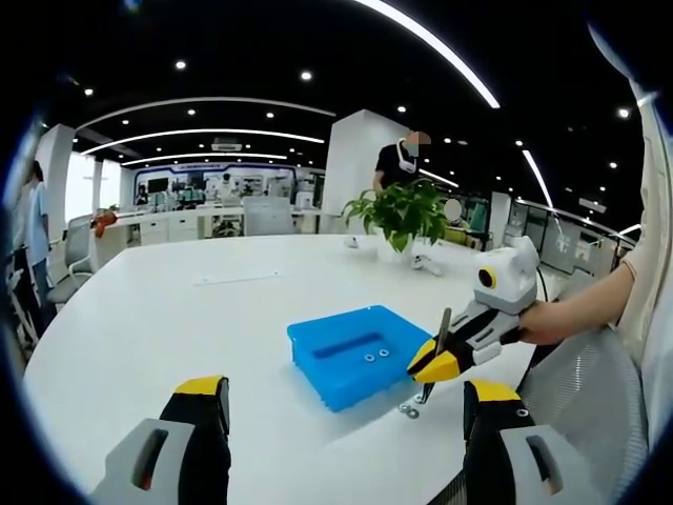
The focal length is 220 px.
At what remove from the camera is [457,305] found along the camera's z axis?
1.720ft

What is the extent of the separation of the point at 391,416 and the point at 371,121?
11.733ft

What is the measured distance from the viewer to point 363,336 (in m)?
0.349

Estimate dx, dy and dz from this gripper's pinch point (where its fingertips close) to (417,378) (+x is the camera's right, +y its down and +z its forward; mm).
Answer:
(69, 51, 92)

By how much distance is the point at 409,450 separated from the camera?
165 millimetres

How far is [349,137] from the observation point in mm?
2992

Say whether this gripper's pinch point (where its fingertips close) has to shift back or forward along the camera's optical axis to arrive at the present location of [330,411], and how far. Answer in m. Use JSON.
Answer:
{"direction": "forward", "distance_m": 0.095}

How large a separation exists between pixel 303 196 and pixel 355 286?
3.146 metres

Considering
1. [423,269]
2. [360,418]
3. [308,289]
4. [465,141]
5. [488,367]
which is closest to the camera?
[360,418]

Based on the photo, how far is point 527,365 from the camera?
0.935 feet

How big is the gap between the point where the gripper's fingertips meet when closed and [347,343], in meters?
0.218

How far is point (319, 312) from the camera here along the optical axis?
42.4 cm

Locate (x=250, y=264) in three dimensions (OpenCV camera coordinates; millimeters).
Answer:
(-302, -29, 637)

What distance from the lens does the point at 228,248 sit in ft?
2.553

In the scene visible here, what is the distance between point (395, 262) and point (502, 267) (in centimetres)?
66.3

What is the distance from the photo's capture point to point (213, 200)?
165.17 inches

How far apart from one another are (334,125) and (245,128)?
1.979 meters

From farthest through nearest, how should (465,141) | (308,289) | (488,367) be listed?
(465,141), (308,289), (488,367)

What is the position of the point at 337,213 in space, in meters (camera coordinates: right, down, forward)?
(-0.182, -0.927, 3.286)

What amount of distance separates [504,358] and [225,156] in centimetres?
582.4

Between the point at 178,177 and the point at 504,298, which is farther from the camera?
the point at 178,177

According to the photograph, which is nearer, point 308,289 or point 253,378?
point 253,378

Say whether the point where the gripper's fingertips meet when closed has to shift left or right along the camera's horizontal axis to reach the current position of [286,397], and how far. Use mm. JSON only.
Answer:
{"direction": "left", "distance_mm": 76}

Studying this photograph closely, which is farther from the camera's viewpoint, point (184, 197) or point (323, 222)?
point (184, 197)

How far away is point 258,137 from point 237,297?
5398 millimetres

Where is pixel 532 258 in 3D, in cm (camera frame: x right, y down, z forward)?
(19.2, -1.6, 17.3)

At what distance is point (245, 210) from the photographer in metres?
1.565
